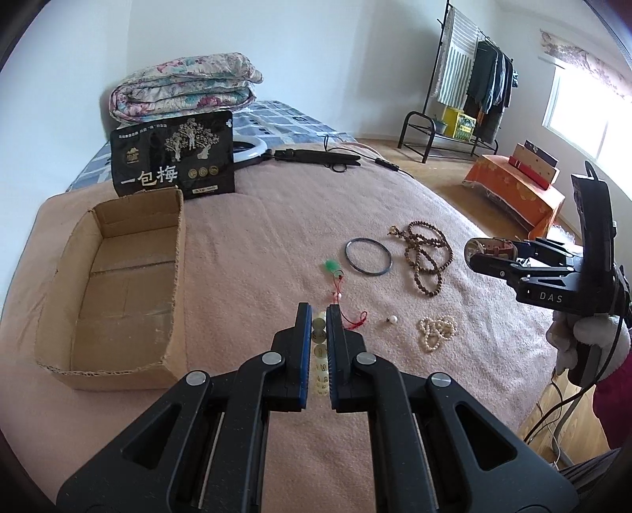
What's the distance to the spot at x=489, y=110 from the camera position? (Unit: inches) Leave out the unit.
66.3
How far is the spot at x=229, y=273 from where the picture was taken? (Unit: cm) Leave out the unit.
28.4
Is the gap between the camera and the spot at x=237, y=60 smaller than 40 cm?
Nope.
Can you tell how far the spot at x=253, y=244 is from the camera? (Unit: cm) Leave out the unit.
32.9
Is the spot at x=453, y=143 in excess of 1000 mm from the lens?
Yep.
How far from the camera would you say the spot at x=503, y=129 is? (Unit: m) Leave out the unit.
2.064
